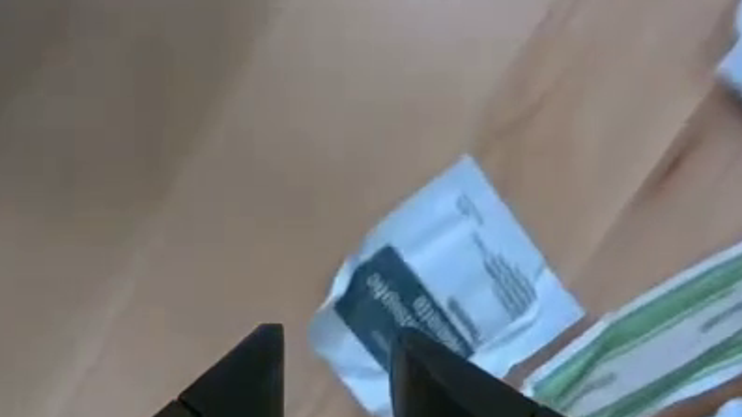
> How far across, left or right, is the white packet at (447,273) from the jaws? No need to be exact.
Estimate: 3 centimeters to the right.
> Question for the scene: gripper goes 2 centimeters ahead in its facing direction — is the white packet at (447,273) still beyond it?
Yes
